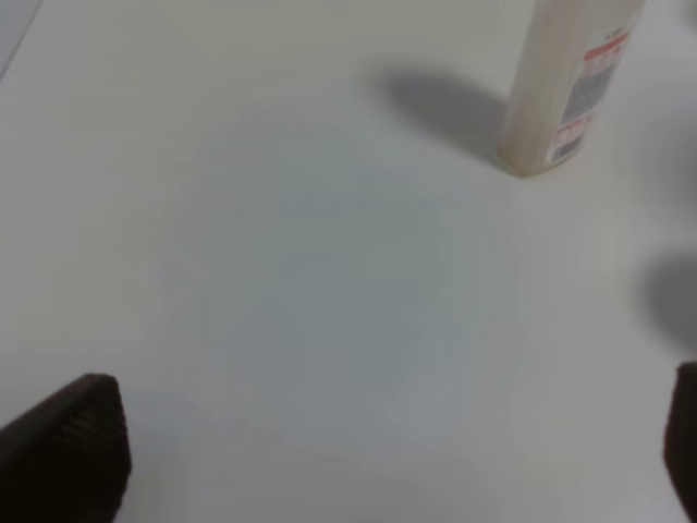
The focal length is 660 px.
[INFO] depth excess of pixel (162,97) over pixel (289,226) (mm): 70
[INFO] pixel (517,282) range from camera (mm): 410
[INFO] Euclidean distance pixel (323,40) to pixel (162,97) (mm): 144
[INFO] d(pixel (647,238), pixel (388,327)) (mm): 189
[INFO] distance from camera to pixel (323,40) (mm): 554
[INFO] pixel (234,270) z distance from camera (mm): 404
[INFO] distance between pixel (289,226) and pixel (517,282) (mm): 149
